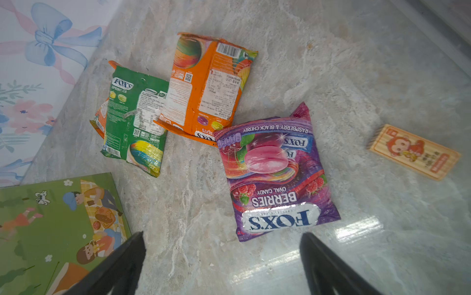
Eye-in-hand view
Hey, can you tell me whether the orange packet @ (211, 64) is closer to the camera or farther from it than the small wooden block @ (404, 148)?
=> farther
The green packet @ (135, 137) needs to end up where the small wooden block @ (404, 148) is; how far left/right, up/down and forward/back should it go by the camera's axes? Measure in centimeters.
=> 34.6 to the right, 1.7 down, 14.0 back
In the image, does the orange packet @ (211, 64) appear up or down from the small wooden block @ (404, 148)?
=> up
